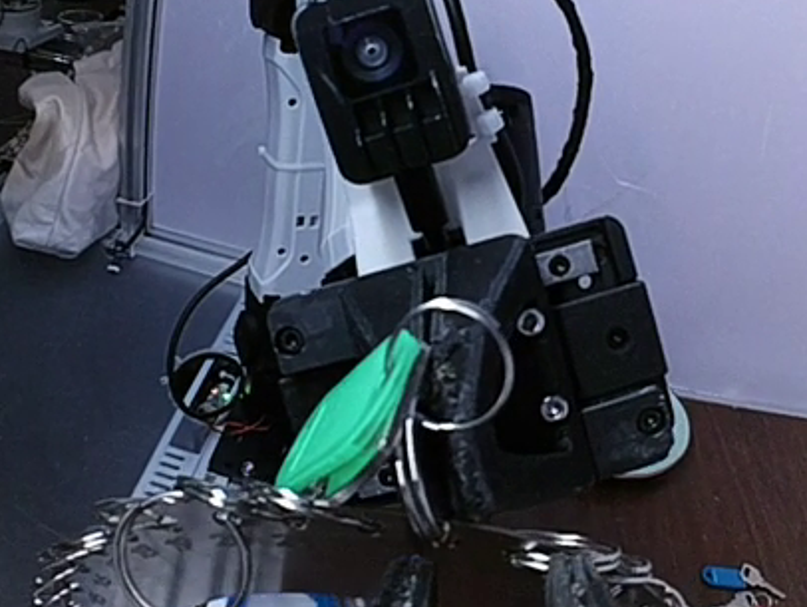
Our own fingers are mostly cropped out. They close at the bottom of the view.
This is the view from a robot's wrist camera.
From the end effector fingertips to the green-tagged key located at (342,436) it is 32 millimetres.
